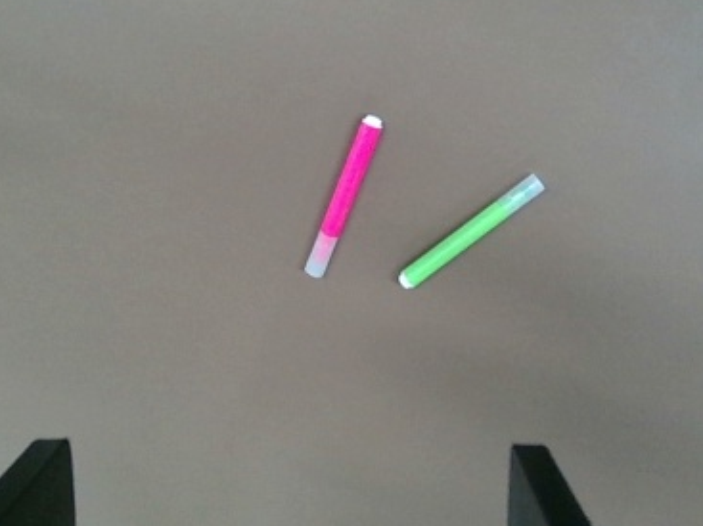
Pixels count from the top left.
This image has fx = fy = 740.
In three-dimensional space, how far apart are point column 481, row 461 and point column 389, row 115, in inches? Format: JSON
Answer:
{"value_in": 12.0}
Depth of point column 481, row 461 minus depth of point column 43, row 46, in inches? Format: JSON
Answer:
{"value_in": 4.3}
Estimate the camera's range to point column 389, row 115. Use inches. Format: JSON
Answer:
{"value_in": 21.6}
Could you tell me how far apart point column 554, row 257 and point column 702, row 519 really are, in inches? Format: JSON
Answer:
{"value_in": 11.0}
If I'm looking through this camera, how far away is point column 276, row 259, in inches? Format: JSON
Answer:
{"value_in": 23.2}
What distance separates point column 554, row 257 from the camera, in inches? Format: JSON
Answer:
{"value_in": 23.0}
